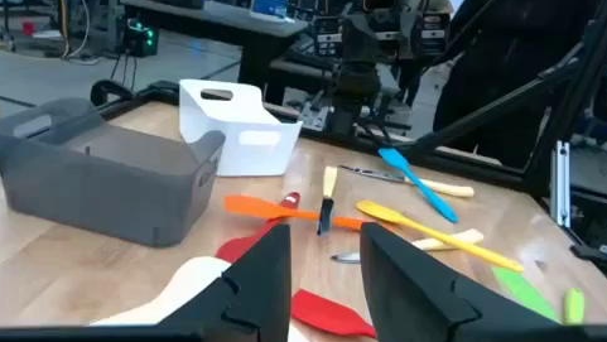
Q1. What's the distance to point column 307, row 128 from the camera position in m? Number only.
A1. 0.758

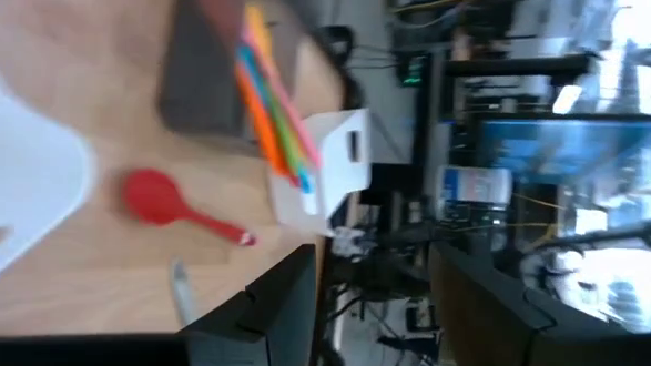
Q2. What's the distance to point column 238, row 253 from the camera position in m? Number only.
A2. 0.423

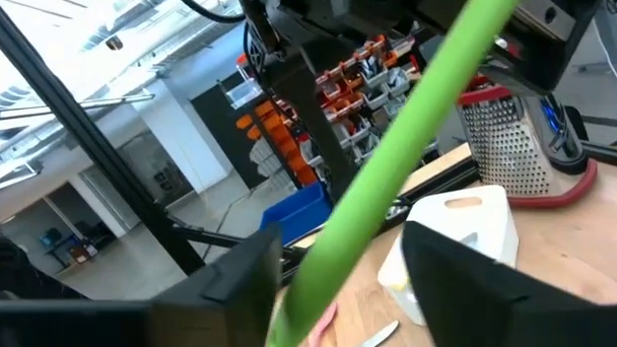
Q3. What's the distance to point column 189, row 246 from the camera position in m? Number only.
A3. 0.669

